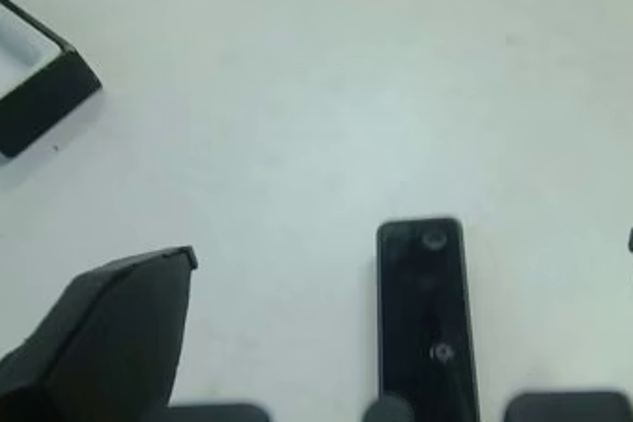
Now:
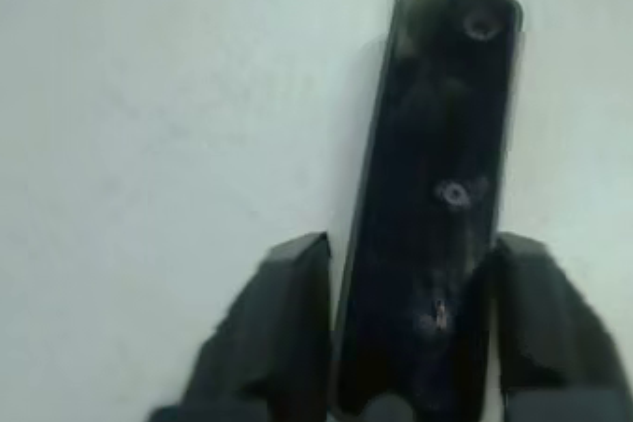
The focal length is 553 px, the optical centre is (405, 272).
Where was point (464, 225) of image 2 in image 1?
[452, 374]
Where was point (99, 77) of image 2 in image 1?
[199, 322]
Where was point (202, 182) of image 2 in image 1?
[273, 376]
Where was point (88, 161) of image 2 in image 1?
[200, 379]
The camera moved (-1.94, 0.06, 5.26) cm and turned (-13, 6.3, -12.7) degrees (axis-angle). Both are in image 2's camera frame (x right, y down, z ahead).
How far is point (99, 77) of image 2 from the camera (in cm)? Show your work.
Same point in image 1: (199, 322)
Lens distortion: small
Corrected for the turn = (199, 322) rotated by (13, -6.3, 12.7) degrees = (131, 139)
Shift in y = 139 - 77 = 62 px
Pixels from centre = 139 - 272 = -133 px
Depth = (focal length * move down - pixels from centre * move ahead) / shift = (553 * 0.06 - (-133) * 5.26) / 62 = (33.18 - (-699.58)) / 62 = 732.76 / 62 = 11.8 cm
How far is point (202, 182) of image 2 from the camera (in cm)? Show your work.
Same point in image 1: (273, 376)
Lens distortion: small
Corrected for the turn = (273, 376) rotated by (13, -6.3, 12.7) degrees = (202, 213)
Shift in y = 213 - 182 = 31 px
Pixels from centre = 213 - 272 = -59 px
Depth = (focal length * move down - pixels from centre * move ahead) / shift = (553 * 0.06 - (-59) * 5.26) / 31 = (33.18 - (-310.34)) / 31 = 343.52 / 31 = 11.1 cm
